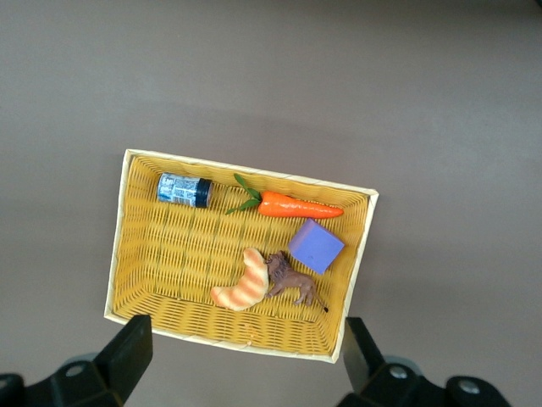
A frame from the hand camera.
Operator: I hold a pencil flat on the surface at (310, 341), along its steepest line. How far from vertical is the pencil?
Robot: Around 24 deg
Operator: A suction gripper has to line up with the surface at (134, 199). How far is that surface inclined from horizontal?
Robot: Around 70 deg
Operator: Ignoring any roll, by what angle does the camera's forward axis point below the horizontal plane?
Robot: Around 83 deg
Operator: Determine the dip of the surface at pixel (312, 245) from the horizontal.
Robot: Around 1 deg
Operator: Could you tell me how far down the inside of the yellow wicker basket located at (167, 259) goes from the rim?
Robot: Around 64 millimetres
